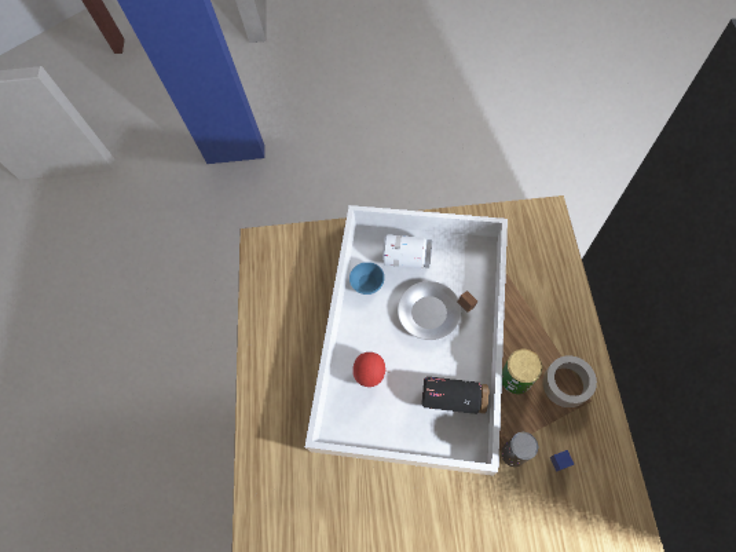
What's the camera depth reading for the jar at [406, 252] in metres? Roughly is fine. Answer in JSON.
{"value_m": 1.3}

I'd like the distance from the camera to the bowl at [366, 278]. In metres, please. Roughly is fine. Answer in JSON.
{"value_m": 1.4}

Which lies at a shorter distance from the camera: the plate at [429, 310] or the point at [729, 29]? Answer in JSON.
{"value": "point at [729, 29]"}

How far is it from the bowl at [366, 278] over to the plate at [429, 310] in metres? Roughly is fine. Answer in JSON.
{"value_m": 0.2}

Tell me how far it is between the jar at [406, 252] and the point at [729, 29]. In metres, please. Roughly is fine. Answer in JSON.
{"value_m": 0.8}

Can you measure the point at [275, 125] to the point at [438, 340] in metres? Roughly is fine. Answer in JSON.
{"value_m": 1.5}

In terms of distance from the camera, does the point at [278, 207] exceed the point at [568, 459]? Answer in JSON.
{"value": true}

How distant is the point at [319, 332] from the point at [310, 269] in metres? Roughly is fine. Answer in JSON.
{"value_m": 0.2}

